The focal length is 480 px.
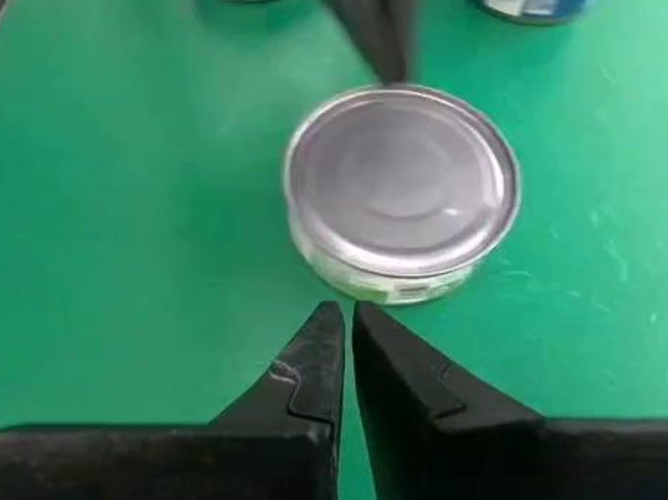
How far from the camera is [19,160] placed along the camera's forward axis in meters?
0.21

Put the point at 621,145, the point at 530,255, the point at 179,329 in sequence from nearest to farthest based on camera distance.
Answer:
the point at 179,329, the point at 530,255, the point at 621,145

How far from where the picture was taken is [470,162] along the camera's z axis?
0.536ft

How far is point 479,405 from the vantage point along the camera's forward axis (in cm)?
6.4

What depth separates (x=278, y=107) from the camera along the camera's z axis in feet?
0.76

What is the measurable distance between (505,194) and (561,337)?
64 millimetres

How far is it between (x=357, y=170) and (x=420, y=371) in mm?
99

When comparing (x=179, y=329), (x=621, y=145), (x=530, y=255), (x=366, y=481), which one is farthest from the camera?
(x=621, y=145)

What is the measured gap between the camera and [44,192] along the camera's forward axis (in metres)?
0.20

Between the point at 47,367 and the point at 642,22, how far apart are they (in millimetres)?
340

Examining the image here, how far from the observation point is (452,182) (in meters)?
0.16

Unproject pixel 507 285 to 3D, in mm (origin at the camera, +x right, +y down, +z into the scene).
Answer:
(69, 14, 193)

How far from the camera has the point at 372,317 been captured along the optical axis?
0.10 m

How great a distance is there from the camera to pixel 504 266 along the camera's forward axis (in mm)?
197

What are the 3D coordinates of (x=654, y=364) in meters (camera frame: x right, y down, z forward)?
(0.118, 0.042, 0.181)

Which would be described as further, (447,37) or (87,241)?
(447,37)

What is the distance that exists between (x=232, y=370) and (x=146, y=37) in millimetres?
190

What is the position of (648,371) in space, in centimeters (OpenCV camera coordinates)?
(11.5, 4.5, 18.0)

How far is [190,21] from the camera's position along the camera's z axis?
0.850ft

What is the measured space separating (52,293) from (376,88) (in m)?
0.15

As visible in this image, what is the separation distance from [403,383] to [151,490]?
43 mm

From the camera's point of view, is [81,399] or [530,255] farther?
[530,255]

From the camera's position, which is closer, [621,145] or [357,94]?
[357,94]
